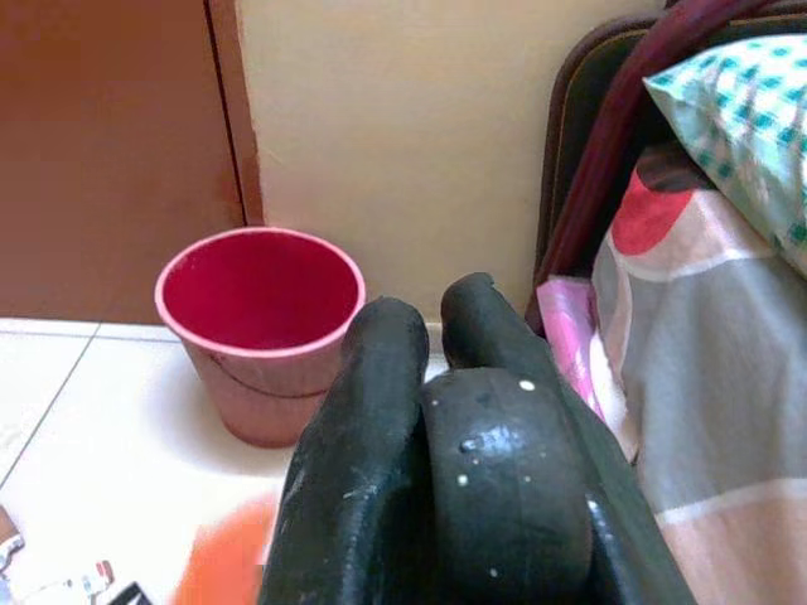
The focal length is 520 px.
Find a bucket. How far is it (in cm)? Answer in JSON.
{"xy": [261, 301], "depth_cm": 89.3}
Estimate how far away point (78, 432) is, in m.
0.859
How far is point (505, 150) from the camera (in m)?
0.737
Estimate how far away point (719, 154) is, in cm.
46.3
